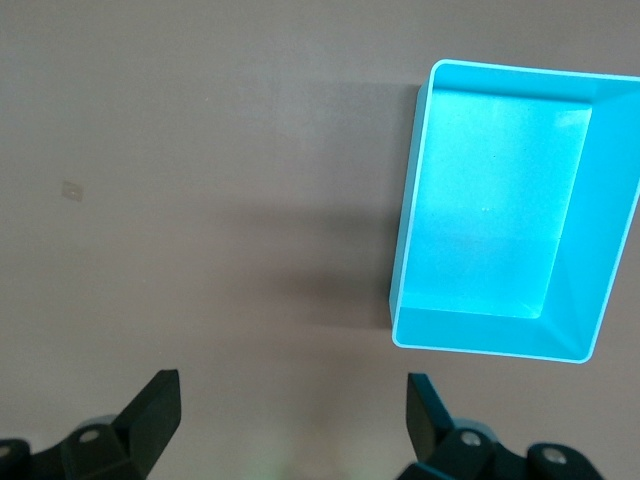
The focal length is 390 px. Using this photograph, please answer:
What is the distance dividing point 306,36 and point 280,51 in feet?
0.121

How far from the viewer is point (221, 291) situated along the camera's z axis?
1.822ft

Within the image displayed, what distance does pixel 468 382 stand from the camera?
0.579m

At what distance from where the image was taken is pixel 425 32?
474 millimetres

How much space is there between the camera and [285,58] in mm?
484

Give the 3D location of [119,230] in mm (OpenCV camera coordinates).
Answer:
(-284, -16, 538)

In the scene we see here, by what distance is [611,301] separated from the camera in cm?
54.7

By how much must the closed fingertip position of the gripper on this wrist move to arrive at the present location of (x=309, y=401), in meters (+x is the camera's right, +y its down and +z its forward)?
(-0.009, 0.186, 0.429)

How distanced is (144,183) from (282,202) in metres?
0.189

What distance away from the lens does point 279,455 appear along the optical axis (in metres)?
0.616

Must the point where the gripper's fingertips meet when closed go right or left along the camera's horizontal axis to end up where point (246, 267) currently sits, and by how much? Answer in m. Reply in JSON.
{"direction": "left", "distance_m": 0.096}

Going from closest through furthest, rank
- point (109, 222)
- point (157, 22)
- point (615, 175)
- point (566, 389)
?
1. point (615, 175)
2. point (157, 22)
3. point (109, 222)
4. point (566, 389)

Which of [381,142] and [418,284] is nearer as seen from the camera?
[381,142]

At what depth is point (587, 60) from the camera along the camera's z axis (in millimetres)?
477

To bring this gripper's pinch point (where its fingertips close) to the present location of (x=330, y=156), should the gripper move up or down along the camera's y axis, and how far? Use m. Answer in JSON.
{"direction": "up", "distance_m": 0.172}

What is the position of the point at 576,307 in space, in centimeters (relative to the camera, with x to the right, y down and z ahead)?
(32.4, 8.4, 48.9)

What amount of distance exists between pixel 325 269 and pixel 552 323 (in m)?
0.323

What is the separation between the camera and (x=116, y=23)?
0.479m

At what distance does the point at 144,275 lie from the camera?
0.553m

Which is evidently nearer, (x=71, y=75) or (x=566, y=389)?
(x=71, y=75)

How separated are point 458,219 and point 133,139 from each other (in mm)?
448

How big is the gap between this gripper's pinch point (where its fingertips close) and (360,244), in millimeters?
381

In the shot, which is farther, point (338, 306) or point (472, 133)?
point (338, 306)

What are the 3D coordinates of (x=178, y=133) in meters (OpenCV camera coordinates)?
(-0.190, -0.142, 0.507)

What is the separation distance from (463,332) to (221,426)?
39.8 centimetres

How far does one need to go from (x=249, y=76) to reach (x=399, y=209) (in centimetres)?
26.0

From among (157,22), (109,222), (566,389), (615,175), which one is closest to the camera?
(615,175)
